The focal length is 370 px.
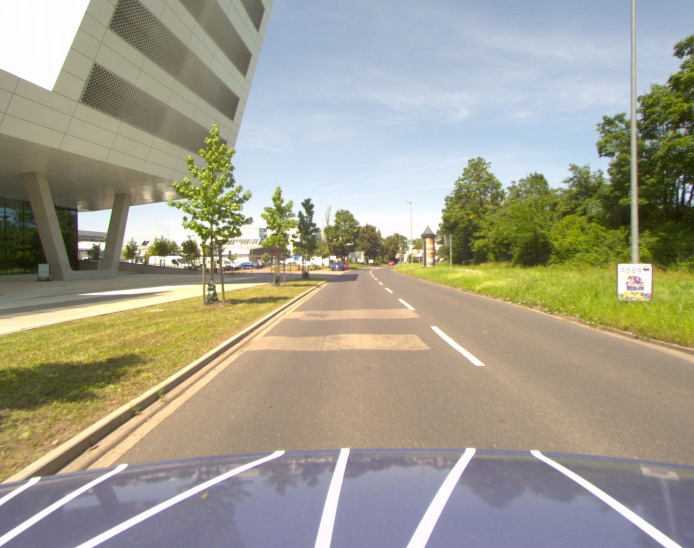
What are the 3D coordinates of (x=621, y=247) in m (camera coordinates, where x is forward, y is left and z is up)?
(27.40, -20.22, 1.99)

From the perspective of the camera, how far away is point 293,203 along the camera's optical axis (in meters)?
20.5

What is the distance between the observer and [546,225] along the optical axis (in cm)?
3652

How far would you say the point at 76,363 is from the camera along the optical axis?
5.70 m

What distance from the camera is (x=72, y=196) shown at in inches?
1130

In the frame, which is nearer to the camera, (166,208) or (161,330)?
(161,330)

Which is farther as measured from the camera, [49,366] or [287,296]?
[287,296]

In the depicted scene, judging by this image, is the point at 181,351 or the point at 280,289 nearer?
the point at 181,351

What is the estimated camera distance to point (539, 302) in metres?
11.3

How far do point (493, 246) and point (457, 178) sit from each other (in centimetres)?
1541

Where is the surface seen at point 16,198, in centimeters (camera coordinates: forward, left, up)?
(2774, 2499, 574)

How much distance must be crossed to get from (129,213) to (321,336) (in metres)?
28.5

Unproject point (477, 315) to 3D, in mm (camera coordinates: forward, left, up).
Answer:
(9933, -3477, -1105)

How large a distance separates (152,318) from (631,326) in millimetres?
11292

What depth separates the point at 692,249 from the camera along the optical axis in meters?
21.6

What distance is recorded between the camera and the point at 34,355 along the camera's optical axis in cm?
609

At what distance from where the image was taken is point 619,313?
8.31 metres

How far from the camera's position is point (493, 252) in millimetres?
51918

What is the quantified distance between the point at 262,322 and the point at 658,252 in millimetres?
26554

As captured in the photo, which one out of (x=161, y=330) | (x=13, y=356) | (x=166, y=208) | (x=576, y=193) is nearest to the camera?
(x=13, y=356)

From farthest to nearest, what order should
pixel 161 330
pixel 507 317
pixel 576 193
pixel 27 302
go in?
pixel 576 193 > pixel 27 302 > pixel 507 317 > pixel 161 330

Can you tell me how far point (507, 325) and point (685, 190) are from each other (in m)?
29.1

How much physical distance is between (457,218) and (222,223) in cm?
5647
